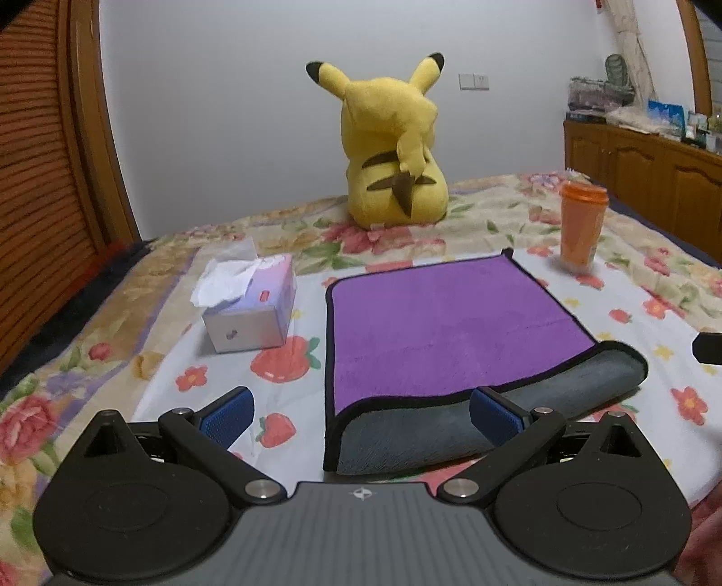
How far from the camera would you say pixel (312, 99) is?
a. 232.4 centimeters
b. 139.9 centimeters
b.
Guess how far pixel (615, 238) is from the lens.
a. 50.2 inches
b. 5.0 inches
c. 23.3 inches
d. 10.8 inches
c.
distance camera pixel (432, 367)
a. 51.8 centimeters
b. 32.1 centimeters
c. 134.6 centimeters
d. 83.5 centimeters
b.
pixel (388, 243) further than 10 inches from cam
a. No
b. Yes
b.
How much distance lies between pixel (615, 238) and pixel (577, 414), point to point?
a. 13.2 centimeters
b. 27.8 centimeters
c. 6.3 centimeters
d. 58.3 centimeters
d.
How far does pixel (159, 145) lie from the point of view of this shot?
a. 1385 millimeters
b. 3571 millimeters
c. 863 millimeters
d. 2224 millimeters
a.
